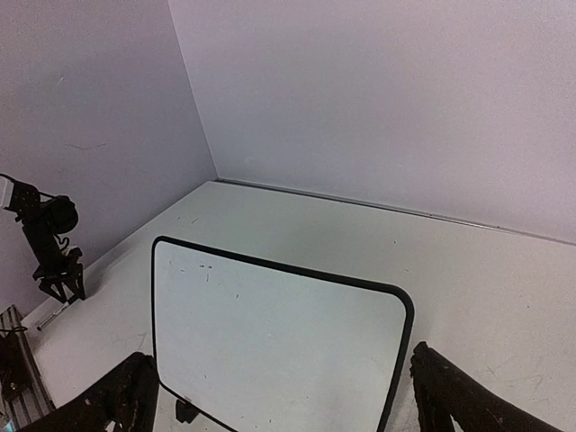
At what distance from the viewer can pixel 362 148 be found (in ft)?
2.15

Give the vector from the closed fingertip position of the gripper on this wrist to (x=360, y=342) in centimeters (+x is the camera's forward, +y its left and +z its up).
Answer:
(12.5, -5.8, -4.4)

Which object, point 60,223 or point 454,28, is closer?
point 454,28

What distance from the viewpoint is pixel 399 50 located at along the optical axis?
0.49 meters

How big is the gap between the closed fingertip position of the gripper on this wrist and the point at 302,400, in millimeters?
191

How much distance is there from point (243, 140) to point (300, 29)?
1.237 feet

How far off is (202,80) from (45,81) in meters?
0.45

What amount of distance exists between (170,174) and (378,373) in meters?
0.83

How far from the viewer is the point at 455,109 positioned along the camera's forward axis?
480mm

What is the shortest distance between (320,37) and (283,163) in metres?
0.35

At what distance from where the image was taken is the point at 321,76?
61.4 centimetres

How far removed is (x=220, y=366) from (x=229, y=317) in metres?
0.06

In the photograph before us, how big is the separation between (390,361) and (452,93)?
1.573 ft

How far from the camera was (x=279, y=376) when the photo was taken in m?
0.26

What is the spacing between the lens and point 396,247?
1.760 feet

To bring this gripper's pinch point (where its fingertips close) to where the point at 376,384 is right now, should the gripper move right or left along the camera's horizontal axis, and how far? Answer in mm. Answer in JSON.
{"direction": "right", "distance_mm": 72}

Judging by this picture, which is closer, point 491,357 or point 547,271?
point 491,357

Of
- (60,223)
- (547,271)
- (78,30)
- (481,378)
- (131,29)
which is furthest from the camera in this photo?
(131,29)

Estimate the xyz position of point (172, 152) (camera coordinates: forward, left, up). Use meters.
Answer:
(0.884, 0.328, 0.196)

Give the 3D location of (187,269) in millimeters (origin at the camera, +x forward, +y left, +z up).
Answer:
(320, 101, -56)

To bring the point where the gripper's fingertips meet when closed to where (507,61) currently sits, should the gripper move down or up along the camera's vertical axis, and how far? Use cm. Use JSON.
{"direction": "up", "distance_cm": 30.9}

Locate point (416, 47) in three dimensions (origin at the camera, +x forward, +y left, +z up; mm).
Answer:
(463, -242, 305)

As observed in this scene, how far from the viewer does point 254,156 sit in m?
0.88

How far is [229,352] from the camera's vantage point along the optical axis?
0.29m

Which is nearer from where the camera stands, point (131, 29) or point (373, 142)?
point (373, 142)

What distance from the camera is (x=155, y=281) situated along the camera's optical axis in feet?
1.16

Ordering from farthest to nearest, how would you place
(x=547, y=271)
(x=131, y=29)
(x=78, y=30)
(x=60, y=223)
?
1. (x=131, y=29)
2. (x=78, y=30)
3. (x=60, y=223)
4. (x=547, y=271)
